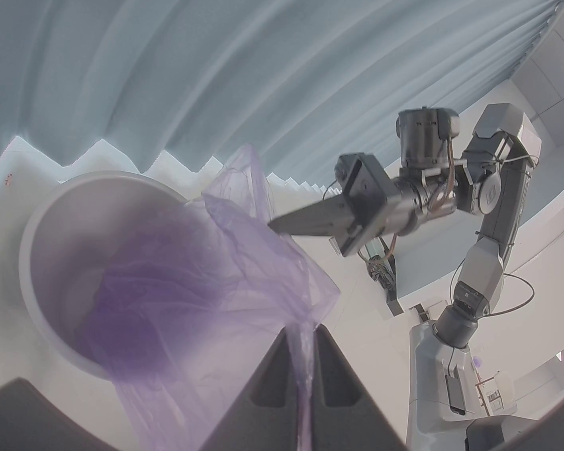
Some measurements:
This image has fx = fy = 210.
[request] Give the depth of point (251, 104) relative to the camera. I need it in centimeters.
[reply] ~47.7 centimetres.
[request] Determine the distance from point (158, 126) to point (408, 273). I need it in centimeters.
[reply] ~203.5 centimetres.
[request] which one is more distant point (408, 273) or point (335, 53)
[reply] Point (408, 273).
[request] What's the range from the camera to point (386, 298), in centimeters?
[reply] ~150.5 centimetres.
